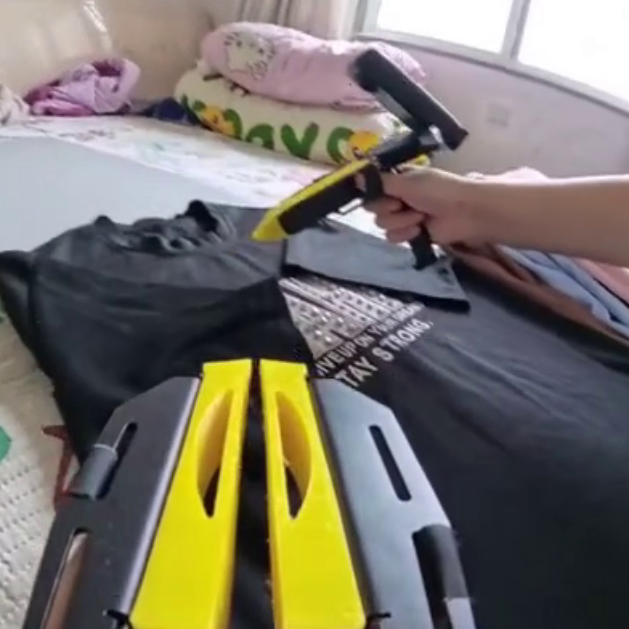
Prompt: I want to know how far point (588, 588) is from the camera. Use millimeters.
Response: 219 mm

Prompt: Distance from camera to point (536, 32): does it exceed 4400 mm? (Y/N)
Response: N

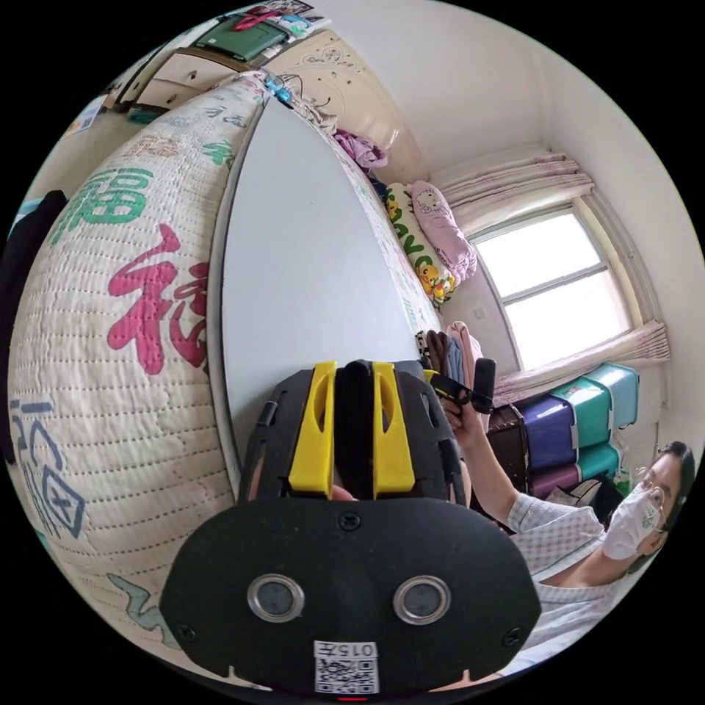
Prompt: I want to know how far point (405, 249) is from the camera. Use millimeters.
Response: 1296 mm

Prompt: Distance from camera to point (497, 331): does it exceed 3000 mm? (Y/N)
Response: N

